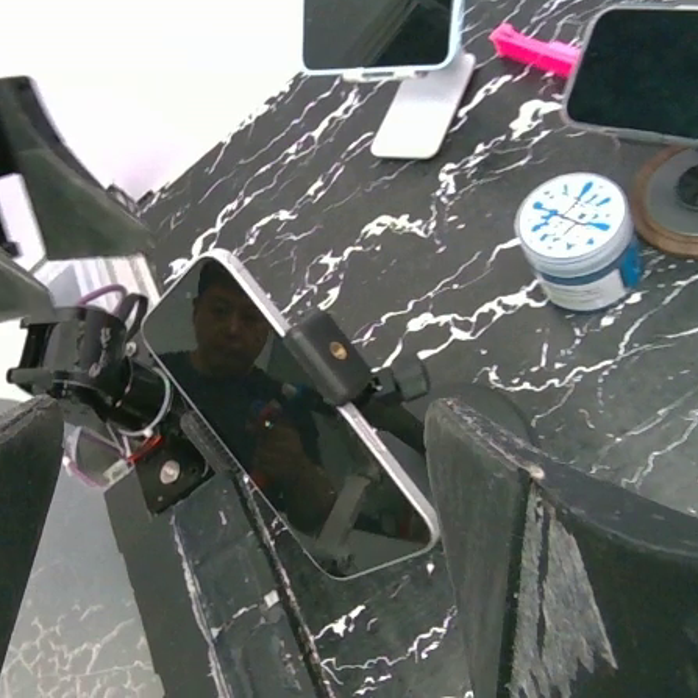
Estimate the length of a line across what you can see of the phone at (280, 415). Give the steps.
True span ≈ 15.1 cm
Opposite edges: (166, 293), (411, 556)
Span in pixels = √((411 − 166)² + (556 − 293)²) = 359 px
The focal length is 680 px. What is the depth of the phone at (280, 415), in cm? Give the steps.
Distance = focal length × true span / span in pixels = 680 × 15.1 / 359 = 28.6 cm
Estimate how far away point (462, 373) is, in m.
0.48
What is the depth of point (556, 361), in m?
0.45
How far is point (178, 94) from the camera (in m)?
0.77
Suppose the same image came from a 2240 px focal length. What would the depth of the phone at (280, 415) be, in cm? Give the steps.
Distance = focal length × true span / span in pixels = 2240 × 15.1 / 359 = 94.2 cm
